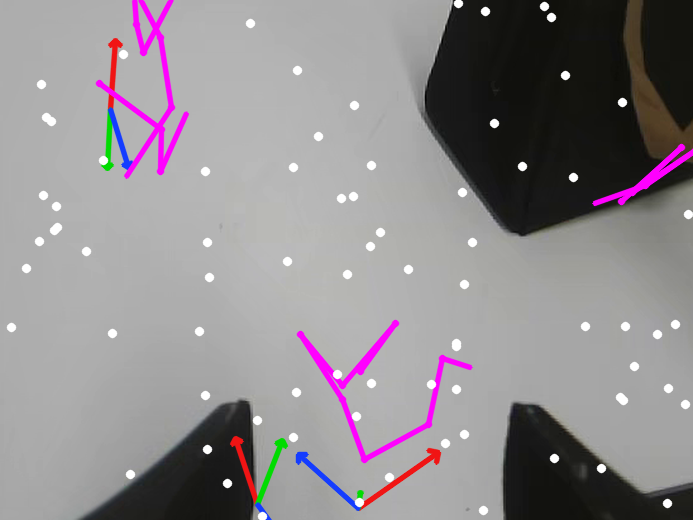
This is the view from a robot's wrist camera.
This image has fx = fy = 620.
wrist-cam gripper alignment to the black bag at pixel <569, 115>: right 4.7 in, up 1.2 in
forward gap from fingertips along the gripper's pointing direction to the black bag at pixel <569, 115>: 11.4 in
